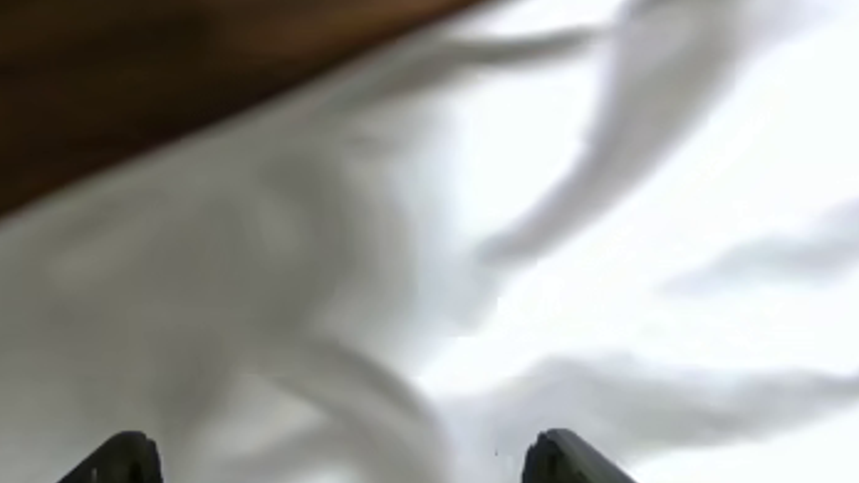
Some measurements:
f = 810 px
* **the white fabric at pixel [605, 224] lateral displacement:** Right 52 mm
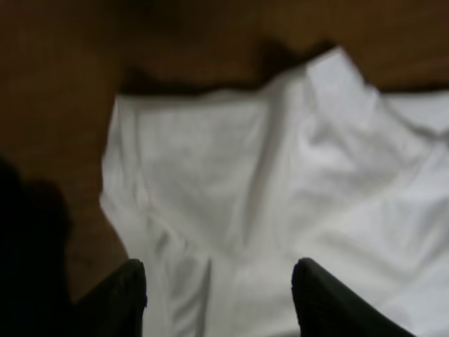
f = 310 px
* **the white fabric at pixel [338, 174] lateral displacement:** Right 85 mm
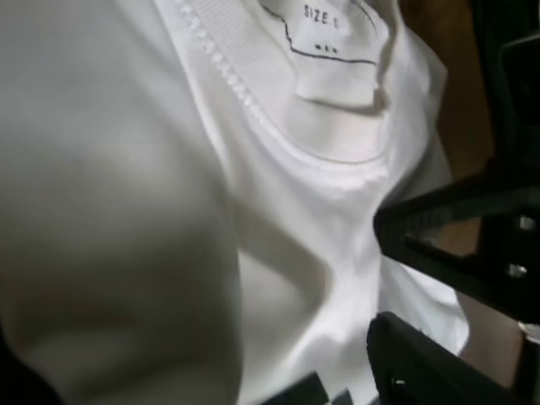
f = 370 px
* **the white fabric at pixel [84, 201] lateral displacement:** Left 39 mm
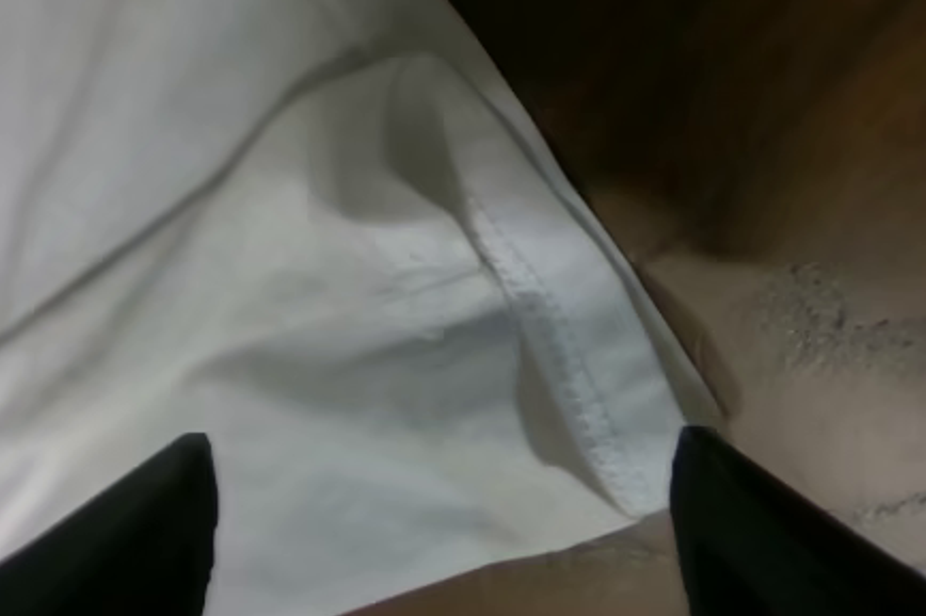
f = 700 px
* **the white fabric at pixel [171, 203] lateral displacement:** Left 62 mm
